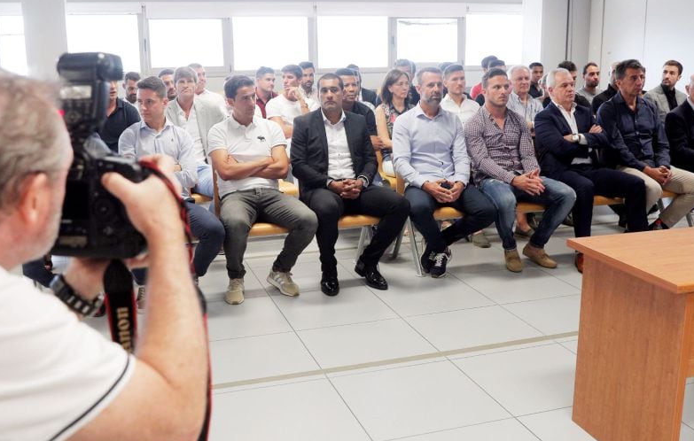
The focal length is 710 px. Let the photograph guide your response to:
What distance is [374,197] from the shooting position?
451cm

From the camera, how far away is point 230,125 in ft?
15.0

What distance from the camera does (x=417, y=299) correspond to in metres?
4.25

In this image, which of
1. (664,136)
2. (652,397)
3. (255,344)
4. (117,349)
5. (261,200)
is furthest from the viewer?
(664,136)

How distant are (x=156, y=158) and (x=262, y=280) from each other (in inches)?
144

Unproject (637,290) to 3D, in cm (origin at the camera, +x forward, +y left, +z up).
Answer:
(240, -99, -24)

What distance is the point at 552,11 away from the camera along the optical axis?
39.3 feet

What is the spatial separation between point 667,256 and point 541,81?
7.01m

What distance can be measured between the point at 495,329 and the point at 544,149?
1814 millimetres

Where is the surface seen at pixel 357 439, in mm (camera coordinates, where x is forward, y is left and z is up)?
(2662, -40, -821)

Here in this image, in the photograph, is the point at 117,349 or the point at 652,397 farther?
the point at 652,397

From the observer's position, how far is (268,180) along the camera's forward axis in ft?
14.8

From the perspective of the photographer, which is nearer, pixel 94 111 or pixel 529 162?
pixel 94 111

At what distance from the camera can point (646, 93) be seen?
6.68 m

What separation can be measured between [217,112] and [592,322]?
13.7 ft

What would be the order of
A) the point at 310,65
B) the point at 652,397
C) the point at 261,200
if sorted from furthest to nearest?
the point at 310,65, the point at 261,200, the point at 652,397

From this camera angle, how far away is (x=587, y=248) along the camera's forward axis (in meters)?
2.58

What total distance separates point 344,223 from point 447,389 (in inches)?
66.0

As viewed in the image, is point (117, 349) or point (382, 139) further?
point (382, 139)

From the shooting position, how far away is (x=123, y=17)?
10.8 metres

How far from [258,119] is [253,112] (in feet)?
0.17

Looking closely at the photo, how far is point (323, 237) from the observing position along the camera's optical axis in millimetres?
4337

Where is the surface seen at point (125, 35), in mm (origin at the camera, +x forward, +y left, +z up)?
(10845, 3307, 2762)
